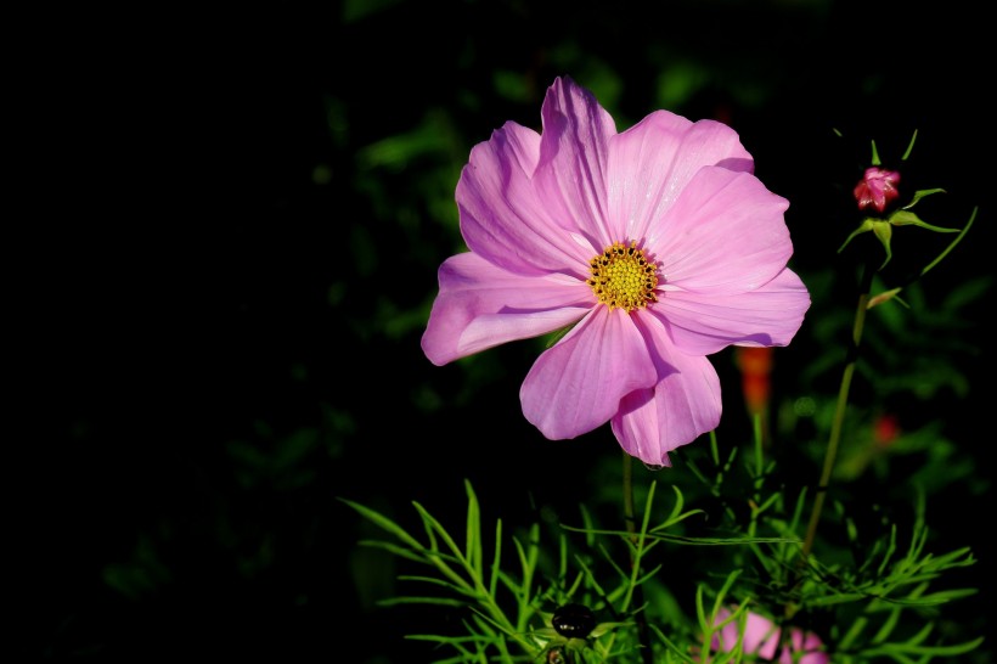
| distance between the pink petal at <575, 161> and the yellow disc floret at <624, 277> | 28 mm |
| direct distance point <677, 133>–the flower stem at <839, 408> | 67 mm |
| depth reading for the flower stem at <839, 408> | 286 mm |
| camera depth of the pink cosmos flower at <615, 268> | 312 mm |
